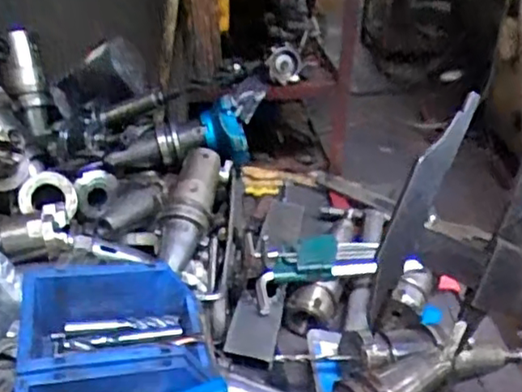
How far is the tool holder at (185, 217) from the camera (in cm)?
69.3
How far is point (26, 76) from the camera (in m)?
0.850
